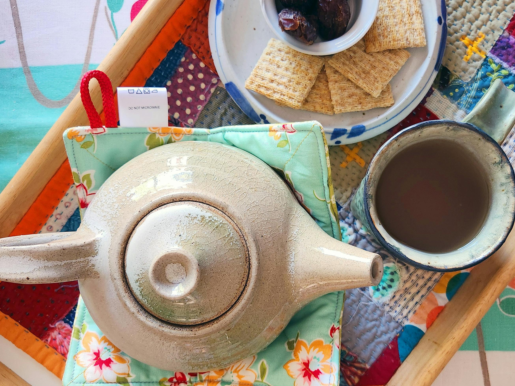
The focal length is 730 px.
The teapot lid at pixel (187, 263) width? approx. 6.9 cm
which is nearer, the teapot lid at pixel (187, 263) or the small white ramekin at pixel (356, 0) the teapot lid
Give the depth of the square cracker at pixel (284, 74) relative to the camera. approx. 54.8 cm
